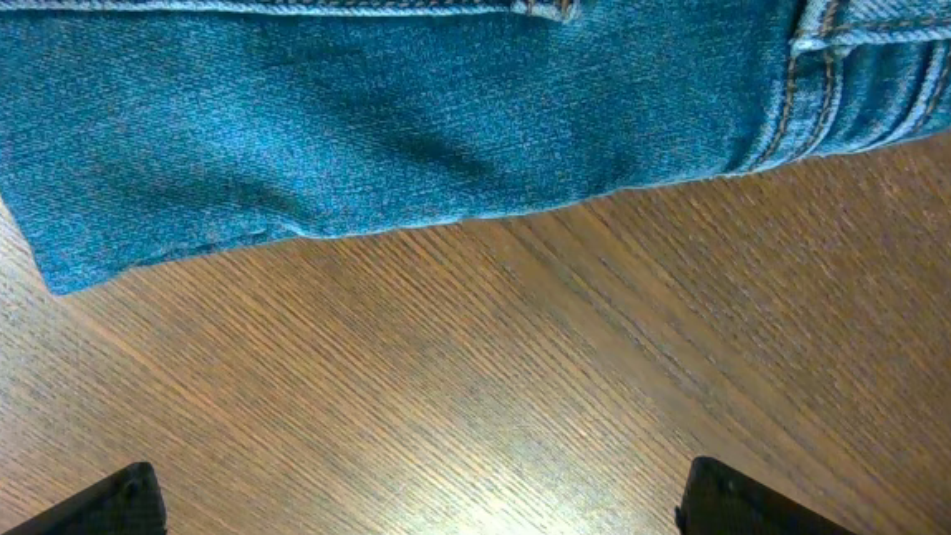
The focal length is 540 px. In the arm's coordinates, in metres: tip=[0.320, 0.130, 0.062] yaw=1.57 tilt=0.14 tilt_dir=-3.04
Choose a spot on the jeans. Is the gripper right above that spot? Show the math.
Jeans: pixel (199, 126)
Going straight down, the gripper lands at: (429, 335)
Gap right in the image ≈ -0.049 m
Gap up in the image ≈ 0.061 m
Image right, in the arm's axes = (cos(yaw), sin(yaw)) = (cos(1.57), sin(1.57)) = (0.001, 1.000)
Image up, in the arm's axes = (-sin(yaw), cos(yaw)) = (-1.000, 0.001)
Move = gap right × image right + gap up × image up = -0.049 × (0.001, 1.000) + 0.061 × (-1.000, 0.001) = (-0.061, -0.049) m
Target = tip + move = (0.320, 0.130) + (-0.061, -0.049) = (0.259, 0.081) m
Distance to move = √((-0.061)² + (-0.049)²) = 0.078 m
Lined up (within 0.02 m)? 0.078 ≥ 0.02, so no
